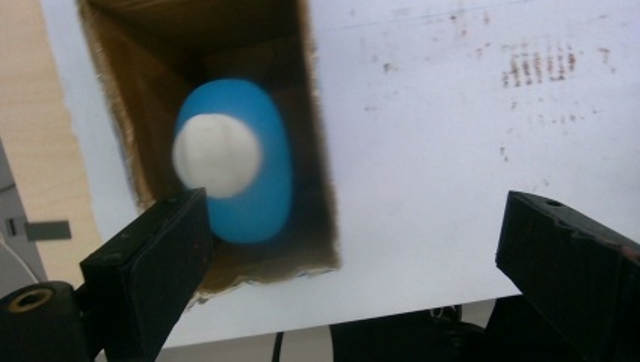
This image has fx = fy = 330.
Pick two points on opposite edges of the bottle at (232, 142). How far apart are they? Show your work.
True size: about 8.0 cm
Edges: (232, 79), (232, 242)
Size in pixels = 242 - 79 = 163 px
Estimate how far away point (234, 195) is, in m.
0.134
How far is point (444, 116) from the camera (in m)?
0.328
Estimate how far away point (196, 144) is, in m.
0.122
